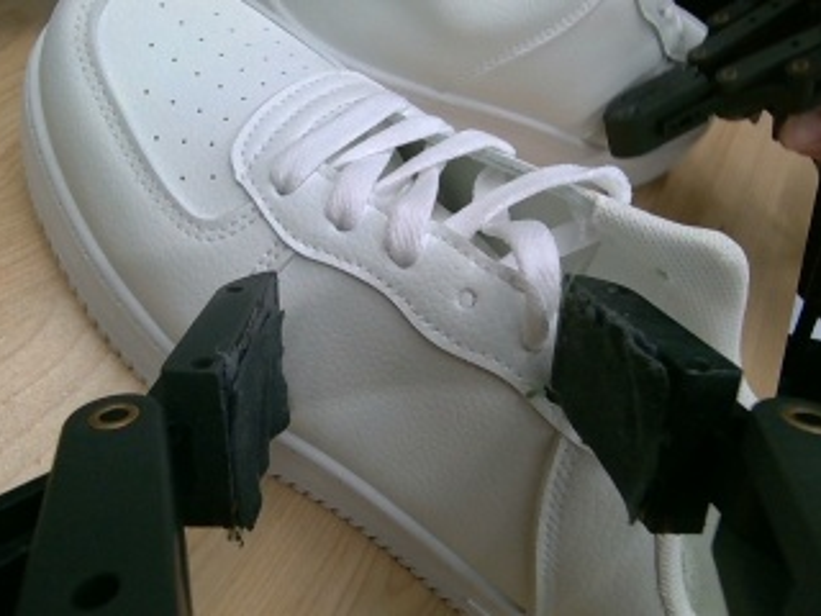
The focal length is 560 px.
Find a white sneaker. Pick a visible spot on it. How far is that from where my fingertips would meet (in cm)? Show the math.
Where the fingertips would meet: pixel (414, 318), depth ≈ 11.2 cm
White sneaker: pixel (211, 145), depth ≈ 13.5 cm
Ahead = object depth − fingertip depth = 13.5 − 11.2 = 2.3 cm
Right of the fingertips ≈ -4.7 cm
Down from the fingertips ≈ -4.2 cm
Distance = √(ahead² + right² + down²) = √(2.3² + (-4.7)² + (-4.2)²) = 6.7 cm
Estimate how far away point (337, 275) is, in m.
0.125
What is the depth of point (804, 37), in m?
0.214
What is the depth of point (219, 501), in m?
0.074
